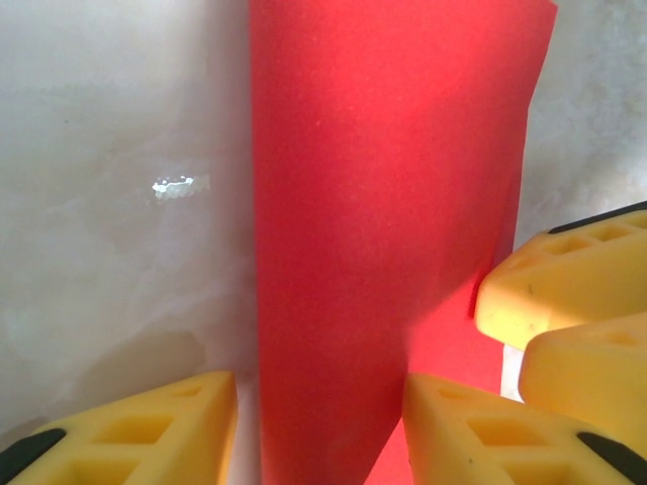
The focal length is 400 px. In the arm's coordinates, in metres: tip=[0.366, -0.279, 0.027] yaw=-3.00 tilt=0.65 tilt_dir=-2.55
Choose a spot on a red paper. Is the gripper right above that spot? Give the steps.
Red paper: at (389, 101)
Where the gripper would land: (318, 389)
Error right in the picture ≈ 0.022 m
Error up in the picture ≈ 0.068 m
Picture right, in the arm's axes = (cos(yaw), sin(yaw)) = (cos(-3.00), sin(-3.00)) = (-0.990, -0.141)
Picture up, in the arm's axes = (-sin(yaw), cos(yaw)) = (0.141, -0.990)
Move = error right × picture right + error up × picture up = 0.022 × (-0.990, -0.141) + 0.068 × (0.141, -0.990) = (-0.012, -0.070) m
Target = tip + move = (0.366, -0.279) + (-0.012, -0.070) = (0.354, -0.349) m
Length of the move = √((-0.012)² + (-0.070)²) = 0.071 m
Lined up (within 0.02 m)? 0.071 ≥ 0.02, so no
